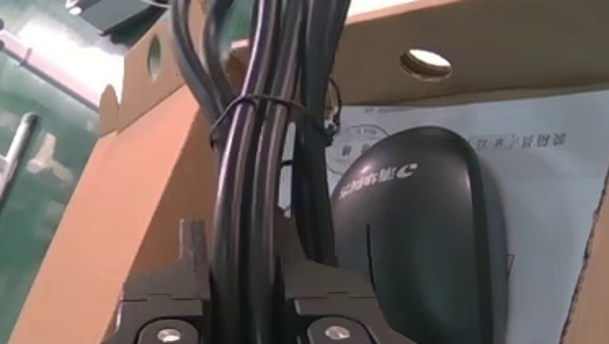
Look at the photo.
For this photo, is pixel 484,101 or pixel 126,183 closer to the camera? Answer: pixel 484,101
Let me know the depth of the printed sheet seen at 560,163. I need it in cm. Just the number. Answer: 21.8
what is distance of the mouse seen at 422,232 to the camera
I need it in cm. Just the number. Answer: 21.9
Which is at a greater distance from the camera, pixel 480,61 or pixel 542,308? Answer: pixel 480,61
Please verify whether the lens is less than 74cm from pixel 92,299. Answer: Yes
Camera-to-pixel 110,36 range in cm? Just the number. Answer: 221.8
